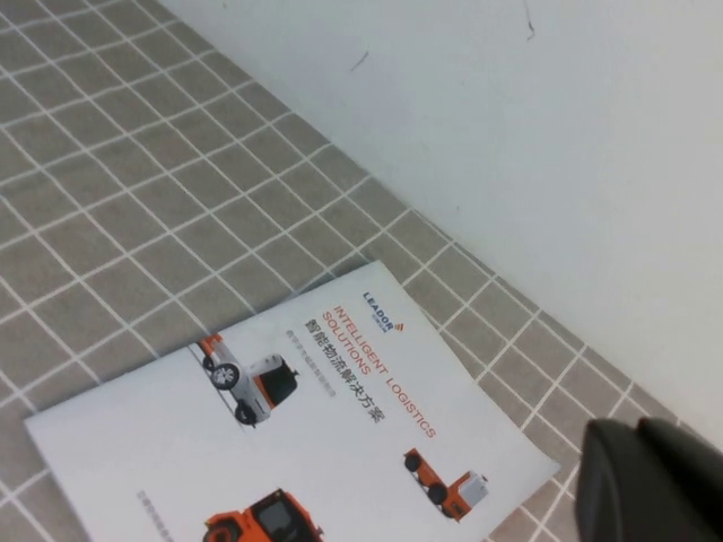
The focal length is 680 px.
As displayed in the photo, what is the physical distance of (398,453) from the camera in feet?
1.591

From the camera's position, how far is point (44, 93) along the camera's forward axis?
57.4 centimetres

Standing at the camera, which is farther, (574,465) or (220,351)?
(574,465)

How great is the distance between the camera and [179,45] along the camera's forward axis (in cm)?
67.8

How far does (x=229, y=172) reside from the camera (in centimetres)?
60.0

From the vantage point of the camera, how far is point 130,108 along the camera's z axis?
601 millimetres

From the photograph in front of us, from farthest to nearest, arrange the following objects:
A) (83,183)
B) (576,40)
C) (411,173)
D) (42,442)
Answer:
(411,173) > (83,183) > (576,40) > (42,442)

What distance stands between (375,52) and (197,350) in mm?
294

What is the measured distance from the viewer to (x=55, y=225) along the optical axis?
499 mm

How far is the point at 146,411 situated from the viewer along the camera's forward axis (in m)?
0.435

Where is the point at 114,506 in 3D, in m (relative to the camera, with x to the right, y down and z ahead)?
(-0.140, 0.126, 0.396)

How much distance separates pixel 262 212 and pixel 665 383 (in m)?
0.376

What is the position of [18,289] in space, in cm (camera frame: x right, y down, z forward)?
(-22.6, 0.3, 45.8)

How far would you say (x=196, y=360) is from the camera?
0.468m

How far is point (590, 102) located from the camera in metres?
0.491

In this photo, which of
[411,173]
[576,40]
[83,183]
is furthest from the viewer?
[411,173]

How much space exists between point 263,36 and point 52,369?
375 mm

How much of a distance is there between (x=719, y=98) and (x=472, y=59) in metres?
0.178

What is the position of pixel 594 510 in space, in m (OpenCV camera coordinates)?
(0.037, 0.035, 0.109)

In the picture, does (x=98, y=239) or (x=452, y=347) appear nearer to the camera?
(x=98, y=239)

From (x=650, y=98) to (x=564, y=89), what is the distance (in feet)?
0.198

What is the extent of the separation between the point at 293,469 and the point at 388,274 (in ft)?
0.658

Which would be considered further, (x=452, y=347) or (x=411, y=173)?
(x=411, y=173)
